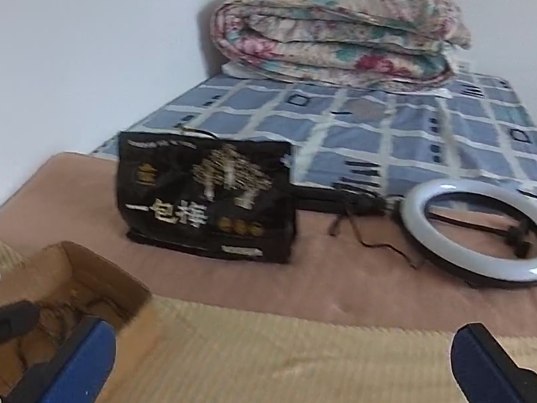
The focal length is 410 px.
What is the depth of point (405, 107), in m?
1.017
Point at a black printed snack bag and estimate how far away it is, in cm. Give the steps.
Location: (211, 197)
Edges: (202, 256), (210, 137)
Size in the image = √((210 − 202)² + (256 − 137)²) = 119 px
Actual size ≈ 15.2 cm
Distance from the camera = focal length × actual size / size in the image = 410 × 15.2 / 119 = 52.4 cm
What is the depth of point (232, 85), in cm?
118.5
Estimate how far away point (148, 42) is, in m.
0.947
